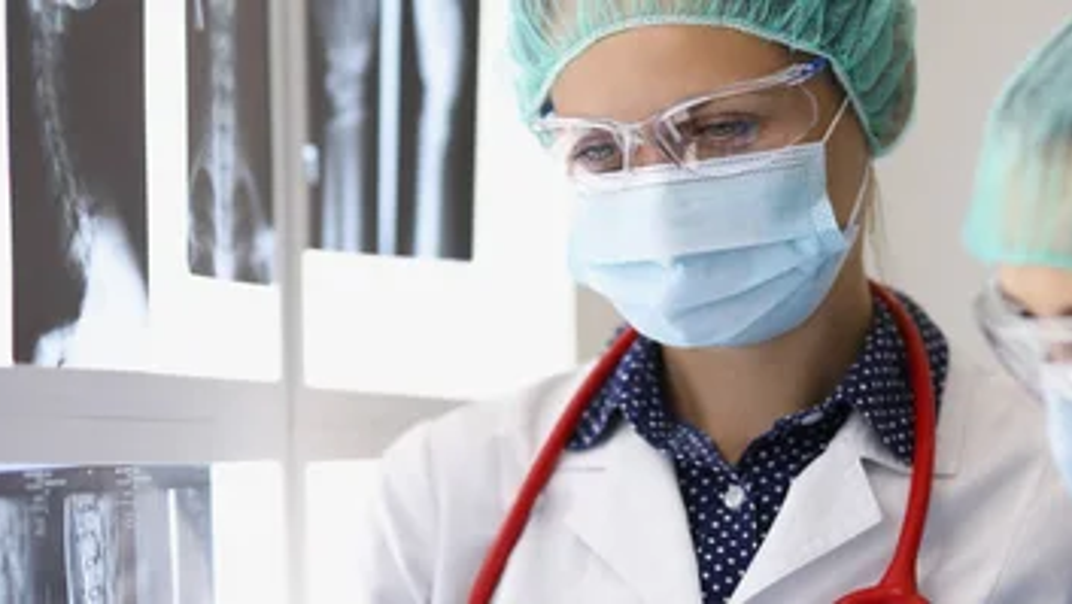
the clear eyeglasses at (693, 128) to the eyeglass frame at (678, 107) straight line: 0.02 metres.
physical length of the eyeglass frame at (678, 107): 0.15 metres.
